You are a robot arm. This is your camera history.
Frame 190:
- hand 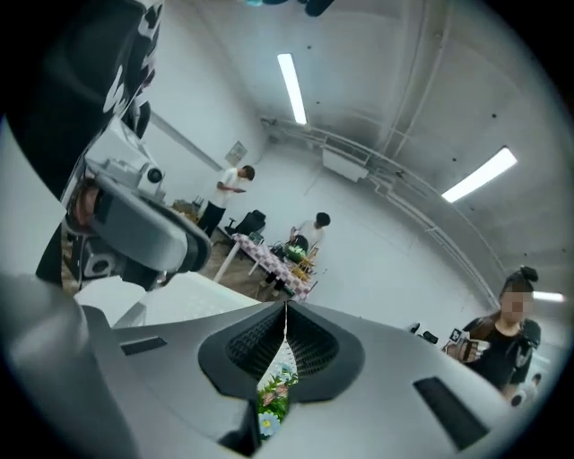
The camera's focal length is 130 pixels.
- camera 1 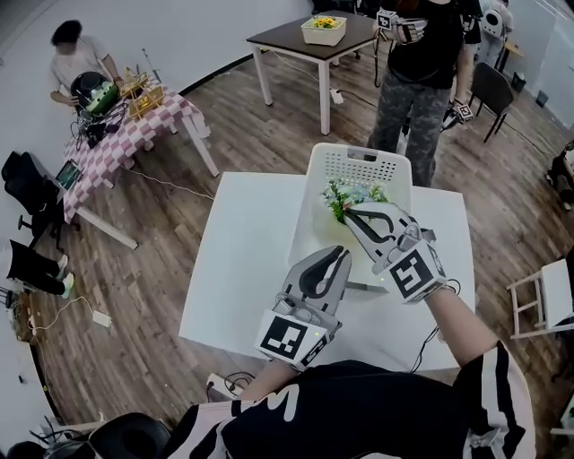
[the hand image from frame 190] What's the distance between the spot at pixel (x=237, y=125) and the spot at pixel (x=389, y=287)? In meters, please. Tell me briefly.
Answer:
roughly 4.80 m
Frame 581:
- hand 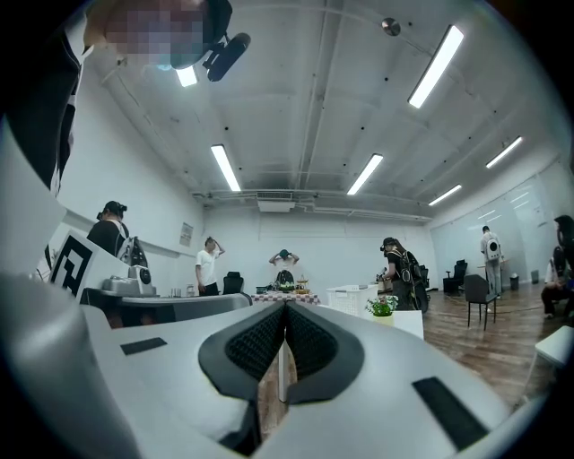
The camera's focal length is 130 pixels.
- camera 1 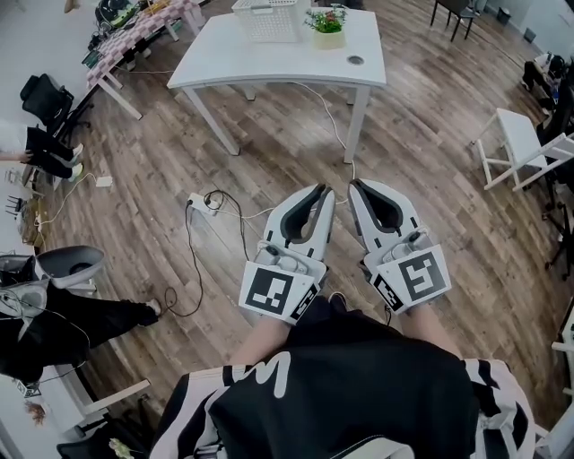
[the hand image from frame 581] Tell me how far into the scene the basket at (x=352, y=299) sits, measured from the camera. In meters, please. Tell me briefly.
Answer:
Approximately 0.70 m.
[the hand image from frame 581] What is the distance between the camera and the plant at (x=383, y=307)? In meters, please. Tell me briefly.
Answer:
Roughly 0.57 m from the viewpoint.
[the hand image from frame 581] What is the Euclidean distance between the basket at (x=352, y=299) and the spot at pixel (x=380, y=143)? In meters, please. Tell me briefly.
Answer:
It comes to 3.31 m.
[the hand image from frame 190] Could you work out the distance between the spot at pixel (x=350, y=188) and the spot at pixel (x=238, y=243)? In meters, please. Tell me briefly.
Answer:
My estimate is 2.62 m.
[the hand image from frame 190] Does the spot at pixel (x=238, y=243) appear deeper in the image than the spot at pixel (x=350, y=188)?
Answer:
Nope.
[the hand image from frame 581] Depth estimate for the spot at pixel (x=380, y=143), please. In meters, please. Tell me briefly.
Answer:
The camera is 2.31 m from the spot at pixel (x=380, y=143).
